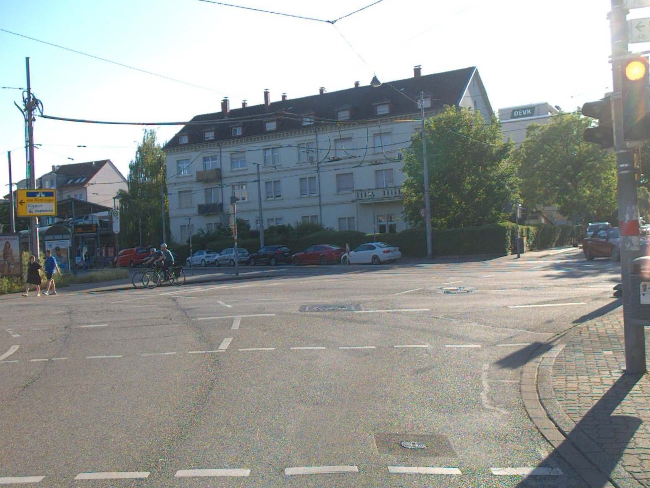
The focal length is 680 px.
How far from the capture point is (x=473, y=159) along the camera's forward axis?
4847 cm

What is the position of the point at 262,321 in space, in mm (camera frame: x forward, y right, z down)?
(12013, -1106, 1306)

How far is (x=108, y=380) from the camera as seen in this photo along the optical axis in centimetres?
768

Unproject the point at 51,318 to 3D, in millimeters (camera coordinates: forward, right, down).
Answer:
(14575, -5908, 1530)

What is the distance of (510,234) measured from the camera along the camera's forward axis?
4447 cm

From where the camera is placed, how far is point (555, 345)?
9.16m

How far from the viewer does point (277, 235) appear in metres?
59.1

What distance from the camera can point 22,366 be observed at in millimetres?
8777

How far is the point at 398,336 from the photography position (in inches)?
399

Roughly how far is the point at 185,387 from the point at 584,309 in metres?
8.36

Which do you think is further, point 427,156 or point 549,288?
point 427,156

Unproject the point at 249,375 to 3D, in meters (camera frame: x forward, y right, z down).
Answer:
(7.66, -0.85, 1.41)

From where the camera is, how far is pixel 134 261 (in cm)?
6955

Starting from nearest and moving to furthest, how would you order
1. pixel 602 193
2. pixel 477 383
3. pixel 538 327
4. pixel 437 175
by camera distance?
pixel 477 383
pixel 538 327
pixel 437 175
pixel 602 193

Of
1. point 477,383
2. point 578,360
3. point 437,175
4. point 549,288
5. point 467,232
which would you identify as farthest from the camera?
point 437,175

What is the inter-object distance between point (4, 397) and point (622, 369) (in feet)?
21.3

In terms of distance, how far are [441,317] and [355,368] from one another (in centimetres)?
465

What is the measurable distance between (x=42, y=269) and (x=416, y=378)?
2421 centimetres

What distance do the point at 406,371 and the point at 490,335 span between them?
282 centimetres

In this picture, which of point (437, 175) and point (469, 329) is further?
point (437, 175)

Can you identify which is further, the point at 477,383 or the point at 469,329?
the point at 469,329

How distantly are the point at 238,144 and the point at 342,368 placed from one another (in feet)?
231

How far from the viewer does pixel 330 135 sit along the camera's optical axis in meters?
71.0
